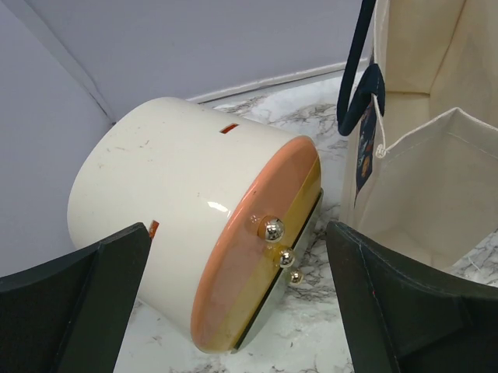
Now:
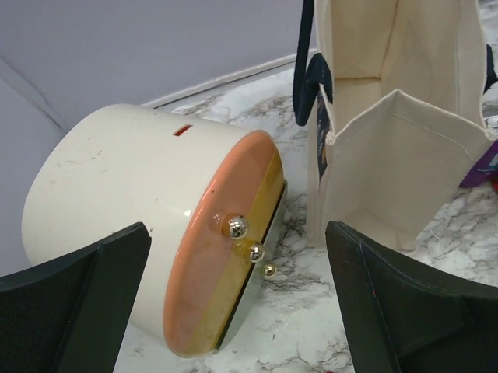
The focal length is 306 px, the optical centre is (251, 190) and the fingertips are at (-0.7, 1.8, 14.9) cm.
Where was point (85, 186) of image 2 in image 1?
[131, 173]
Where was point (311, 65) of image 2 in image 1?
[366, 75]
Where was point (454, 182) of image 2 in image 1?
out of view
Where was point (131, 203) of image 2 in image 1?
[174, 195]
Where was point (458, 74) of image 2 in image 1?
out of view
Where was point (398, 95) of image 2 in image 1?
[456, 114]
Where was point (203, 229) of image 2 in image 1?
[240, 229]
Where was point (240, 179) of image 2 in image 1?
[280, 183]
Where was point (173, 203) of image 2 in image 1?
[214, 199]
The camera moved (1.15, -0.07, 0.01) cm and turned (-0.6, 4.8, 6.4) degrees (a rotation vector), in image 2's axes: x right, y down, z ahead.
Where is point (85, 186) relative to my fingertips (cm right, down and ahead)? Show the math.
Same point in image 1: (131, 173)
Lens distortion: small, but the shift is too small to rely on once the turn is undone
Depth ~ 25.1 cm
Right of the camera ~ -13.8 cm
Down from the camera ~ -0.4 cm
From the fingertips = (right, down, depth) - fingertips = (-13.8, -0.4, 25.1) - (-0.7, 1.8, 14.9) = (-13.1, -2.2, 10.2) cm
If I closed now, would that point be between the fingertips? no
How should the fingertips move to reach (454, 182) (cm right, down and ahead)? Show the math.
Same point in image 1: out of view, so can't triangulate
Depth ~ 25.7 cm
Right of the camera ~ 17.3 cm
Down from the camera ~ -0.7 cm
From the fingertips = (right, down, depth) - fingertips = (17.3, -0.7, 25.7) - (-0.7, 1.8, 14.9) = (18.0, -2.5, 10.8) cm
If I closed now, would that point be between the fingertips? no
